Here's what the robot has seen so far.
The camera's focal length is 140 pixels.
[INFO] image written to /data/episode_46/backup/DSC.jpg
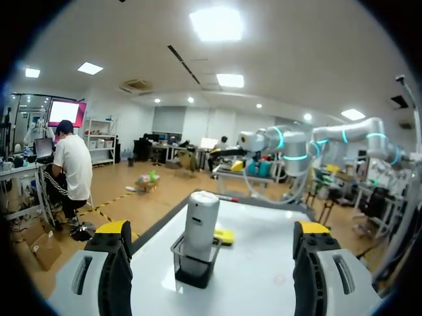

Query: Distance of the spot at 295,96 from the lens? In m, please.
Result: 2.87 meters
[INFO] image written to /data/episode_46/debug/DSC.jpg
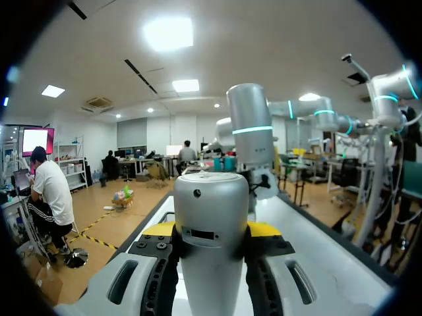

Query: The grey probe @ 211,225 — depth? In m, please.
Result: 0.07 meters
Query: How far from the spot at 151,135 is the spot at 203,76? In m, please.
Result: 3.28 meters
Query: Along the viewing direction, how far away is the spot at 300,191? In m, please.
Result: 2.69 meters
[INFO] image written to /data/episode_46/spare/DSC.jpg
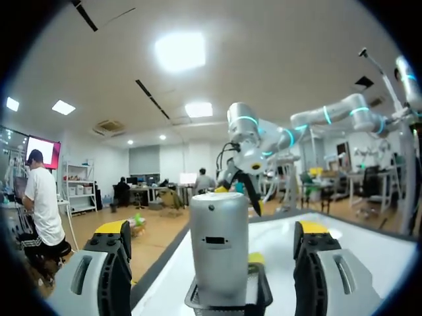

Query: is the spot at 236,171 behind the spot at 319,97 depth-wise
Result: no
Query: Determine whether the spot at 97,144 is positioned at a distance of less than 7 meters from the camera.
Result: yes
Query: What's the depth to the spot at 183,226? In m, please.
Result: 2.61 meters
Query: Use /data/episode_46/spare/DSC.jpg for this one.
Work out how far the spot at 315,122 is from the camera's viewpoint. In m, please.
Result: 0.60 meters
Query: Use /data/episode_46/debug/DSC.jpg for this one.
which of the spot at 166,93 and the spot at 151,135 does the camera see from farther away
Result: the spot at 151,135
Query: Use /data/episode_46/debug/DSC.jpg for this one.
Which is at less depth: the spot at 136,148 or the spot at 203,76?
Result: the spot at 203,76
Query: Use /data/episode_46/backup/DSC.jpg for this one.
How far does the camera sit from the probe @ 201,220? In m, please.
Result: 0.19 meters
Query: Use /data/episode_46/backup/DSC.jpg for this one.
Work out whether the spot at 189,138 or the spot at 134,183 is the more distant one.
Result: the spot at 189,138
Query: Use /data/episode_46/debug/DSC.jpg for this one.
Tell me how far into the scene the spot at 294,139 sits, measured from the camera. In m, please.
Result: 4.34 meters
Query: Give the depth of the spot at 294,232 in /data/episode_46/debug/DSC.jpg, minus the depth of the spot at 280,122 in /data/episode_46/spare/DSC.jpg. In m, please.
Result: -3.68 meters
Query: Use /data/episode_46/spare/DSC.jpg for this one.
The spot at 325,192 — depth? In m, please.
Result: 2.97 meters
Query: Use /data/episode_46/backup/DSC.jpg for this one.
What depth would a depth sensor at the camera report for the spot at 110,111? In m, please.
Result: 3.56 meters
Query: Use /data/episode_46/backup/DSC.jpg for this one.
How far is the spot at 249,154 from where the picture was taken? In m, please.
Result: 0.49 meters
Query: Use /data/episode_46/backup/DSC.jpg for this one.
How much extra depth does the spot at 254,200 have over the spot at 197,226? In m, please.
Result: 0.56 meters
